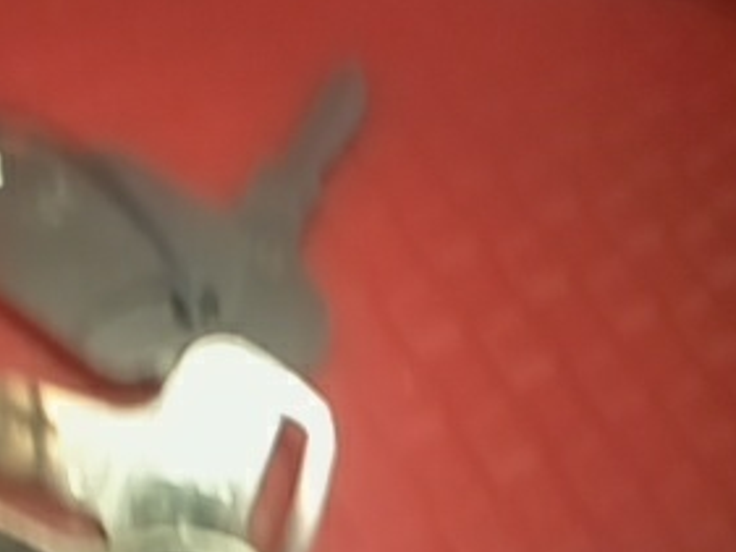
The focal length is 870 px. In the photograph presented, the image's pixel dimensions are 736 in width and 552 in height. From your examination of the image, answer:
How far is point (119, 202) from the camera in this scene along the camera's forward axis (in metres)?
0.094

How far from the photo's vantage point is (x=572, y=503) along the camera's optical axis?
96 mm

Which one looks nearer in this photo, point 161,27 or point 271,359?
point 271,359

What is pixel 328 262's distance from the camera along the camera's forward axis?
0.102 meters

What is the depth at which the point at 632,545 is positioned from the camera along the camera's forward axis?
0.314 ft

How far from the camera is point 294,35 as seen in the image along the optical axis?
0.116 m

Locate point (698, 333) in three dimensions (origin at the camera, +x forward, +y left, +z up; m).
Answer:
(0.111, -0.040, -0.007)

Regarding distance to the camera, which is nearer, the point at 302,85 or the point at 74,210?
the point at 74,210

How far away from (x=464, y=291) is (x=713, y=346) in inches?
1.24

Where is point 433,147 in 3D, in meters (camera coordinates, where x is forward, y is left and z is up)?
(0.114, -0.008, 0.016)

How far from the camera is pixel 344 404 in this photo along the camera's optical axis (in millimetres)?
93

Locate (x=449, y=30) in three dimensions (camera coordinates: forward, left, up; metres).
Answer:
(0.124, -0.011, 0.032)

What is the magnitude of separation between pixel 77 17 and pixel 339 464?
0.065 meters

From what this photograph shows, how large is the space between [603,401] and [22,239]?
2.65 inches

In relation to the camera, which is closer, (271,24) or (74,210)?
(74,210)

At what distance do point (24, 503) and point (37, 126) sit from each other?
0.046 meters

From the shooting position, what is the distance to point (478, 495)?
0.094 meters

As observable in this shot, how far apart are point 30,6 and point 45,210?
32 millimetres

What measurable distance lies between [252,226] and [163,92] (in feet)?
0.074

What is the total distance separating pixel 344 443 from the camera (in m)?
0.091

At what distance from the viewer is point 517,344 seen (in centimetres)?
10.4
